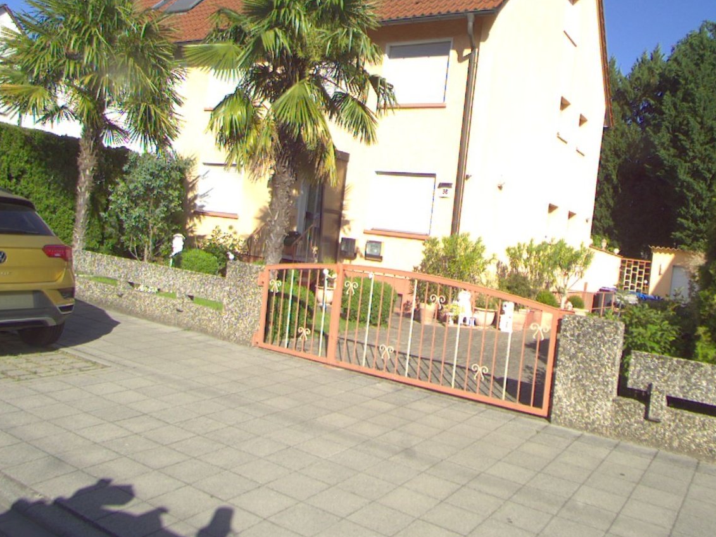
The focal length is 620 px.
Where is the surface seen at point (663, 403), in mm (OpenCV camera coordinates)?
(2463, 1044, 4921)

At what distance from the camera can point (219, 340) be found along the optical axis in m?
7.80

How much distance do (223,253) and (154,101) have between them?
347cm

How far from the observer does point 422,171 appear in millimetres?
13109

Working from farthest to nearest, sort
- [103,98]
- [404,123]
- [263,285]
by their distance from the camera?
1. [404,123]
2. [103,98]
3. [263,285]

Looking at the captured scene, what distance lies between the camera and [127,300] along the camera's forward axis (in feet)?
29.3

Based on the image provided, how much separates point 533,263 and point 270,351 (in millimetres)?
7232

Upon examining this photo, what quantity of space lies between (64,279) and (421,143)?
852 cm

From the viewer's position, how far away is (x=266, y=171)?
29.4 ft

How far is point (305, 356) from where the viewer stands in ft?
23.5

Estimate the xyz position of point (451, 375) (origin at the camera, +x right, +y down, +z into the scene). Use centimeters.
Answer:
(108, 118, 717)

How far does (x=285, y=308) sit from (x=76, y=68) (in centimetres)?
635

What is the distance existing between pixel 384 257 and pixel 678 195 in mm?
25700

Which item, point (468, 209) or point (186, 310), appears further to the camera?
point (468, 209)

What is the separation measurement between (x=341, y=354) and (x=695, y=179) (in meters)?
30.3

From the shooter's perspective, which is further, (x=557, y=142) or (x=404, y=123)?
(x=557, y=142)

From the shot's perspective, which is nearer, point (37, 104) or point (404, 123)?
point (37, 104)

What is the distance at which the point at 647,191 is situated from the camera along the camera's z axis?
35764mm

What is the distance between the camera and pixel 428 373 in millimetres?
7199

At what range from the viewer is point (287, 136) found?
9.32 metres

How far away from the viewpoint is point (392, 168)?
1356 cm

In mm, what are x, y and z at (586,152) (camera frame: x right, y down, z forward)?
(6738, -3283, 18036)

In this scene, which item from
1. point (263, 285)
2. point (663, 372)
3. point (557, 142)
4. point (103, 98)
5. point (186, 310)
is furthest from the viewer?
point (557, 142)
